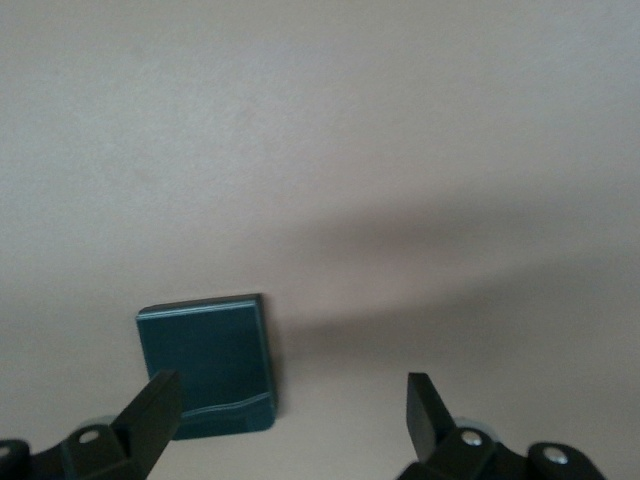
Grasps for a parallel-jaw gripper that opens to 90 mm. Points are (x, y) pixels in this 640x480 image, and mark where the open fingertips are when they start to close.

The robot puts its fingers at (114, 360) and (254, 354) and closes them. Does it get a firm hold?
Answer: No

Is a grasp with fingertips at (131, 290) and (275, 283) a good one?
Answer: No

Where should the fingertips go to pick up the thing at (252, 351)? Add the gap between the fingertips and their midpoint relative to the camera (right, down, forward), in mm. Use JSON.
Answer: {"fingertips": [[143, 371], [285, 354]], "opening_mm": 90, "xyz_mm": [-67, 75, 238]}

